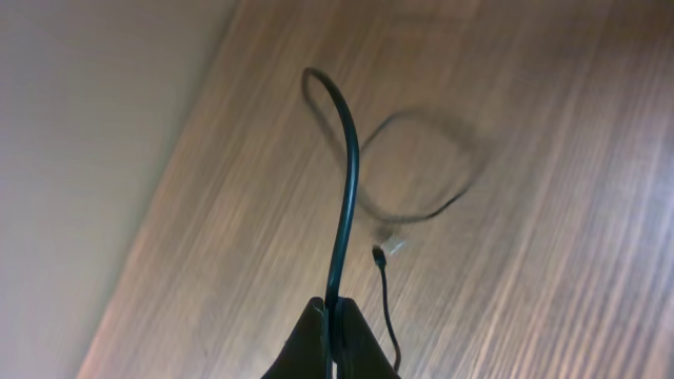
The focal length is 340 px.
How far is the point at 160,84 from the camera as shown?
498mm

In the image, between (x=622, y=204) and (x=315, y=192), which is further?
(x=315, y=192)

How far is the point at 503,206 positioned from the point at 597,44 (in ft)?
0.603

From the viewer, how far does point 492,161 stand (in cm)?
34.6

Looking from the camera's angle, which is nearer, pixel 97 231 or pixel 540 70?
pixel 540 70

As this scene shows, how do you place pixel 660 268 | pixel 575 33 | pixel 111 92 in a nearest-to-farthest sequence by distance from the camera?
pixel 660 268, pixel 575 33, pixel 111 92

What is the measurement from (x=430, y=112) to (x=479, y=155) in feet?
0.245

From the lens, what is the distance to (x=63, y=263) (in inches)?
18.41

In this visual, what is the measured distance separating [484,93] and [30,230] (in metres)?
0.568

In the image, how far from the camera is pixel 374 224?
382 mm

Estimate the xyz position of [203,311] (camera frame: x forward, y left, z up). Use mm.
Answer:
(451, 172, -163)

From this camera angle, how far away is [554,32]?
0.351 metres

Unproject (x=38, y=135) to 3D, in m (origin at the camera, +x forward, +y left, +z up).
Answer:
(0.400, 0.350, 0.063)

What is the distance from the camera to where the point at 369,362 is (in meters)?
0.060

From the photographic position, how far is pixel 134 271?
1.716ft

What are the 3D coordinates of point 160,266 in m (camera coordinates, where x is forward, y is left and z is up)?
(0.502, 0.256, -0.116)

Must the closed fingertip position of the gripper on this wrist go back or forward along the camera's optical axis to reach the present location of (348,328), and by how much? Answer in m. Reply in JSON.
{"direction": "back", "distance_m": 0.021}

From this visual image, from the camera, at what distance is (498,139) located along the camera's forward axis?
1.145 ft

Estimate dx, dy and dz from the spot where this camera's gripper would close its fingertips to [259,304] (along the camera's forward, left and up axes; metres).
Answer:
(0.323, 0.091, -0.108)

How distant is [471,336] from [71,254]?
52.0 cm

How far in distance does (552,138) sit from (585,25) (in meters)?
0.123

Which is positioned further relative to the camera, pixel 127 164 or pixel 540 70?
pixel 127 164

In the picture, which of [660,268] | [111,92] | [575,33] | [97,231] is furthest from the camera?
[97,231]

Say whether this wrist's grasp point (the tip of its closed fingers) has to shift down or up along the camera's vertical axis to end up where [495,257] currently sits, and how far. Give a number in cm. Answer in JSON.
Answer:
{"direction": "down", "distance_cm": 3.1}

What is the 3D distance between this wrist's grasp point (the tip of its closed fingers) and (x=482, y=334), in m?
0.278

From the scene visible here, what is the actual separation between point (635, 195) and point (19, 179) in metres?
0.641

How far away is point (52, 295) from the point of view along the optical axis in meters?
0.469
